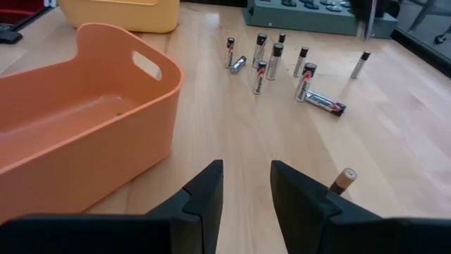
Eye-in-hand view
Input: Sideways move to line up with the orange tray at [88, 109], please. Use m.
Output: 0.157m left, approximately.
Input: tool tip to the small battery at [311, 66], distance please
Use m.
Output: The fingertips are 0.204m from the small battery at [311, 66].
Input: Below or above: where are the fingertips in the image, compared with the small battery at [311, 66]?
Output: The fingertips appear below the small battery at [311, 66] in the image.
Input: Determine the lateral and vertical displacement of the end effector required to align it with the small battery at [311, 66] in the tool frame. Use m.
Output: In gripper coordinates, pointing the fingers straight at the small battery at [311, 66] calls for a shift of 0.088m right and 0.029m up.
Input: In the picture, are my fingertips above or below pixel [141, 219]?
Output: The fingertips appear above pixel [141, 219] in the picture.
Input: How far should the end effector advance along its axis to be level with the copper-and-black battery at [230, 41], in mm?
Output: 241mm along the approach axis.
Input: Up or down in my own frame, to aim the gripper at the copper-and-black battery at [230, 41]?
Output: In gripper coordinates, pointing straight at the copper-and-black battery at [230, 41] requires the gripper to move up.
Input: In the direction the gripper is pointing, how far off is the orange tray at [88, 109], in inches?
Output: About 5.4in along the axis.
